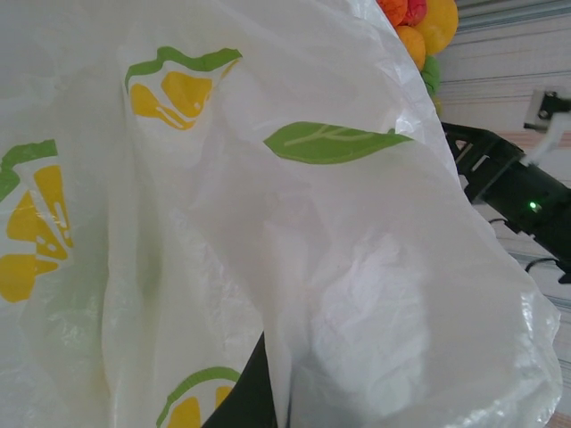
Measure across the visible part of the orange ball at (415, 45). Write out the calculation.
Real span ≈ 4.7 cm
Endpoints: (404, 26), (424, 60)
Span in pixels = sqrt((424 - 404)^2 + (60 - 26)^2) = 39 px
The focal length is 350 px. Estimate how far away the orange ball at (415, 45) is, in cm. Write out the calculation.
Distance from the camera = focal length * real span / span in pixels = 350 * 4.7 / 39 = 42.2 cm
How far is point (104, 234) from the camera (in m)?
0.169
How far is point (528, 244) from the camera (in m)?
0.659
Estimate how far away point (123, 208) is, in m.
0.167
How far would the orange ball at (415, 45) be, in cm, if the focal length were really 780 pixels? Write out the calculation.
Distance from the camera = focal length * real span / span in pixels = 780 * 4.7 / 39 = 94.0 cm
